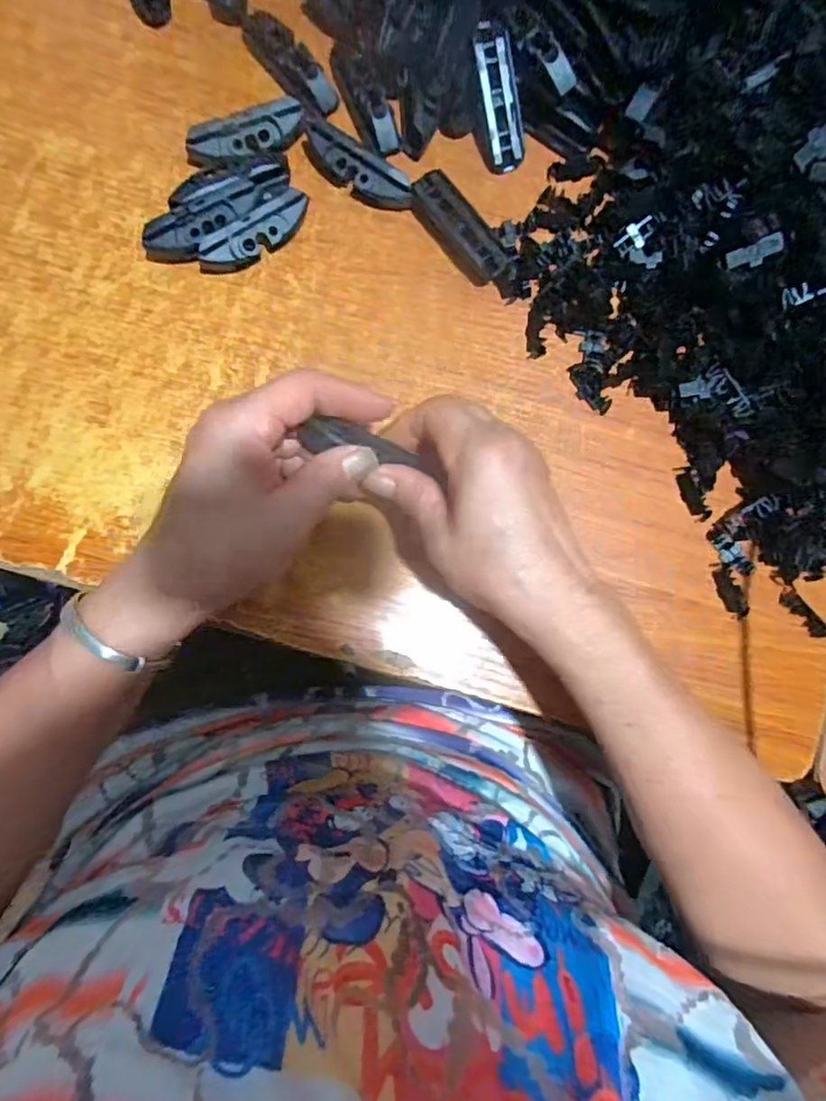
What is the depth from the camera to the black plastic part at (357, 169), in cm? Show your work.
Opposite edges: (305, 134), (411, 207)
Actual span across the line of sight ≈ 7.7 cm
Span in pixels = √((411 − 305)² + (207 − 134)²) = 129 px
Focal length ≈ 590 px
Distance = focal length × actual span ÷ span in pixels = 590 × 7.7 ÷ 129 = 35.2 cm
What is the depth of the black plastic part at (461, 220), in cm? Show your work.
Opposite edges: (417, 180), (499, 279)
Actual span across the line of sight ≈ 7.8 cm
Span in pixels = √((499 − 417)² + (279 − 180)²) = 129 px
Distance = focal length × actual span ÷ span in pixels = 590 × 7.8 ÷ 129 = 35.7 cm
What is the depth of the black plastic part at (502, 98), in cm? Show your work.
Opposite edges: (494, 22), (503, 173)
Actual span across the line of sight ≈ 9.0 cm
Span in pixels = √((503 − 494)² + (173 − 22)²) = 151 px
Distance = focal length × actual span ÷ span in pixels = 590 × 9.0 ÷ 151 = 35.2 cm
